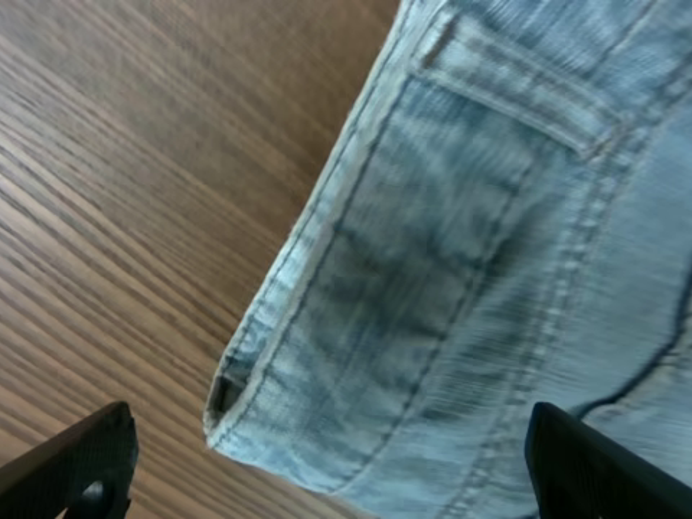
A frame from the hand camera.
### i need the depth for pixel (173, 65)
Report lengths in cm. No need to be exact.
13

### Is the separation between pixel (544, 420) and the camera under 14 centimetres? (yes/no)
Yes

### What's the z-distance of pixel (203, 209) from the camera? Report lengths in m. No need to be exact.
0.14

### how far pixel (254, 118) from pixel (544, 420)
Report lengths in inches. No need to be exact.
4

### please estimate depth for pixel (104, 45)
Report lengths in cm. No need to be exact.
12

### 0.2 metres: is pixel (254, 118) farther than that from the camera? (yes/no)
No

